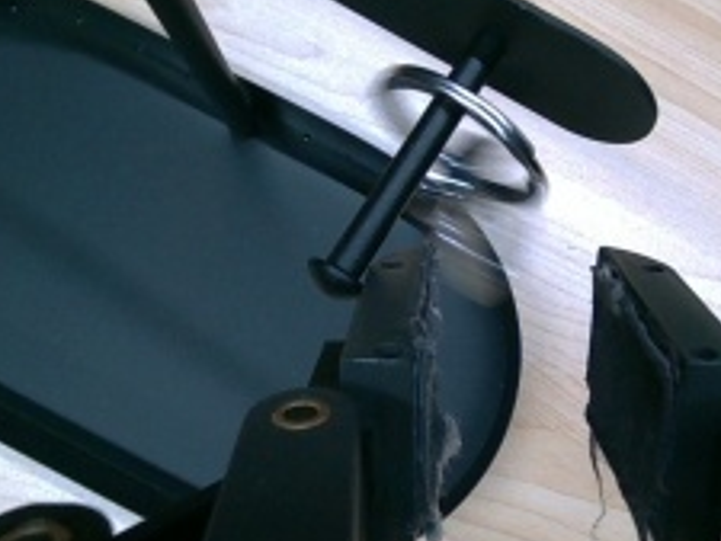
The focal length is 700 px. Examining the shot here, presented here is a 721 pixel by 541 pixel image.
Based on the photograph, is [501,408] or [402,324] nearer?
[402,324]

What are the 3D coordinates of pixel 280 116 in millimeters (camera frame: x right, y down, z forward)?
(-31, -62, 290)

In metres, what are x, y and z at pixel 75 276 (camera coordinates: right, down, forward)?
(-0.111, 0.003, 0.293)

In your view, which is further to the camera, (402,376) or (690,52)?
(690,52)

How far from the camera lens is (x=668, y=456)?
0.073 m

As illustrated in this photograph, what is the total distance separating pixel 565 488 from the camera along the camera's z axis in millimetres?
270

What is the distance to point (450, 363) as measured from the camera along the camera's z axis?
27.8 cm

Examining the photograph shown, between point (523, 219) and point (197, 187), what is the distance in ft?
0.442

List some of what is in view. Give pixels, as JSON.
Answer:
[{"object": "ring", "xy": [466, 132]}]

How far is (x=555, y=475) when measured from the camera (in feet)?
0.889

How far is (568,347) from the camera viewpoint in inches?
10.97

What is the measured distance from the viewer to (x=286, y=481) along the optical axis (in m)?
0.065

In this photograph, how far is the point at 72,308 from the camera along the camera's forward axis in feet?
0.955

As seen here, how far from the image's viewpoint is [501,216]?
289mm

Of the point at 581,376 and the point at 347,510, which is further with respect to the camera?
the point at 581,376

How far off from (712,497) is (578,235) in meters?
0.223

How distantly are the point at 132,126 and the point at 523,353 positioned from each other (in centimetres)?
18.5

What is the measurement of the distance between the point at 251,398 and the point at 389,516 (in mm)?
205
